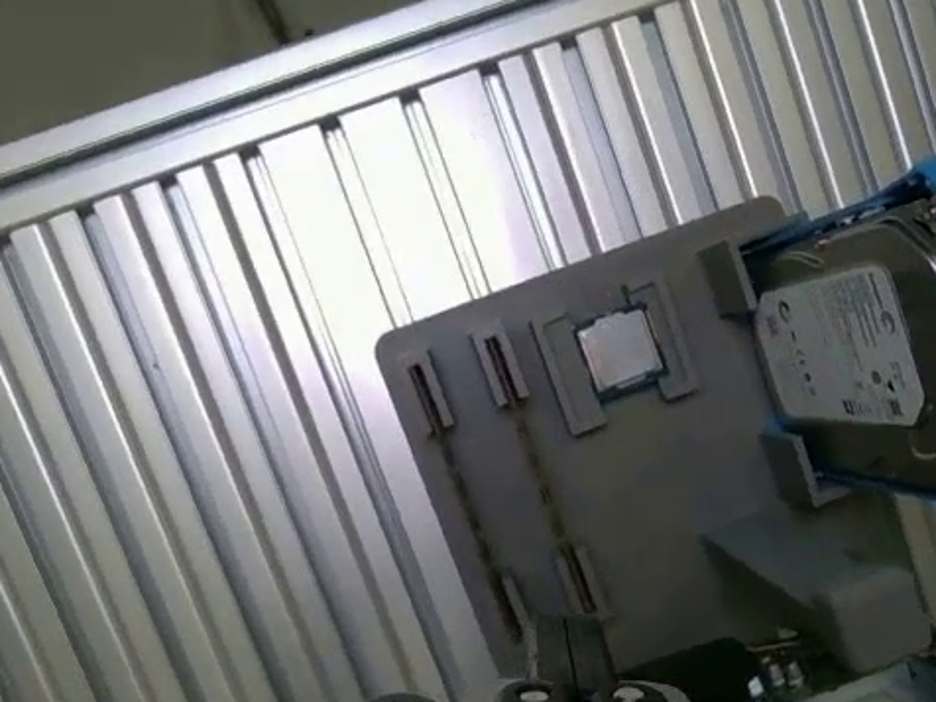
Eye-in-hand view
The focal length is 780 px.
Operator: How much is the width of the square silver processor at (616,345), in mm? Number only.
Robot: 33
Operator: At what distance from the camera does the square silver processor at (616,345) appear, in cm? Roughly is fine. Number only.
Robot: 36
